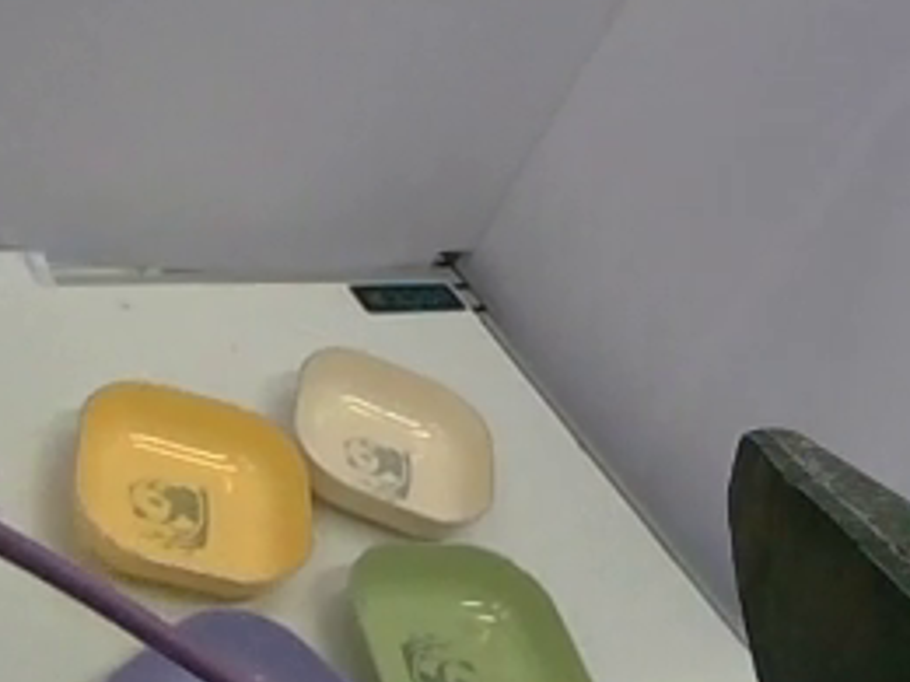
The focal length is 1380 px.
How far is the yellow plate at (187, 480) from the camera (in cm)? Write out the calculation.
True span ~ 14.0 cm
Opposite edges: (80, 463), (310, 523)
Apparent span = sqrt((310 - 80)**2 + (523 - 463)**2) = 238 px
Depth = focal length * true span / apparent span = 1380 * 14.0 / 238 = 81.2 cm
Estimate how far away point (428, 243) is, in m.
1.19
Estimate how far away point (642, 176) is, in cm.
108.0
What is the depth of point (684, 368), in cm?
105.5
